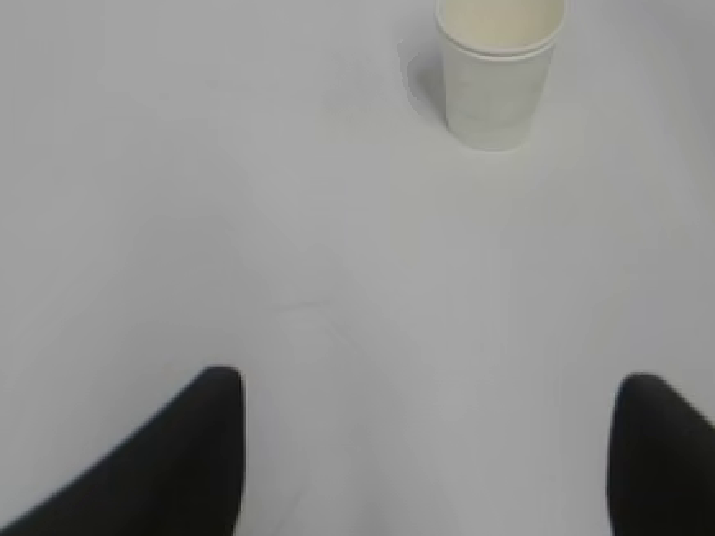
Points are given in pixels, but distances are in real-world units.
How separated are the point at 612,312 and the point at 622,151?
0.376 ft

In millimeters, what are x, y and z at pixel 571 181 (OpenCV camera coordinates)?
(128, -51, 471)

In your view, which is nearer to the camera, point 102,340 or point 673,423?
point 673,423

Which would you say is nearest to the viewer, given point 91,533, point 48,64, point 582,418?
point 91,533

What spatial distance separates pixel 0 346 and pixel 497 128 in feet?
0.943

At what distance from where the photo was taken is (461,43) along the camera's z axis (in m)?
0.395

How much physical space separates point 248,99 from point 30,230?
15.1 cm

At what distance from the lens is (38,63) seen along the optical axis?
1.806 feet

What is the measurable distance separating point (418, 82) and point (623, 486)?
1.443 feet

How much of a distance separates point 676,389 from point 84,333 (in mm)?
298

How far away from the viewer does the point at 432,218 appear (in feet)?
1.516

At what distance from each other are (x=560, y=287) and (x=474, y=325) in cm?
5.2

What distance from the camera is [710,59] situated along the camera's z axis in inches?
20.45

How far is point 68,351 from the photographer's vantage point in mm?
425

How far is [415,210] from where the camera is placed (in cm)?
46.6

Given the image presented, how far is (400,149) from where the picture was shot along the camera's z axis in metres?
0.493

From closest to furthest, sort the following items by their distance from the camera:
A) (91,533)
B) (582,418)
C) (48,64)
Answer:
(91,533) → (582,418) → (48,64)

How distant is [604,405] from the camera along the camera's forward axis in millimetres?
388

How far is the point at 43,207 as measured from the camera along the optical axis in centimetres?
48.0

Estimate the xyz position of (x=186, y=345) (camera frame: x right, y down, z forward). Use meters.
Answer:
(-0.087, 0.038, 0.425)

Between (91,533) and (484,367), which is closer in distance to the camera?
(91,533)

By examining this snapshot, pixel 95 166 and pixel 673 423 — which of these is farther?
pixel 95 166

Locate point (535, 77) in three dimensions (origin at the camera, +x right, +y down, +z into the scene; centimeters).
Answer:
(9.5, -10.2, 42.1)
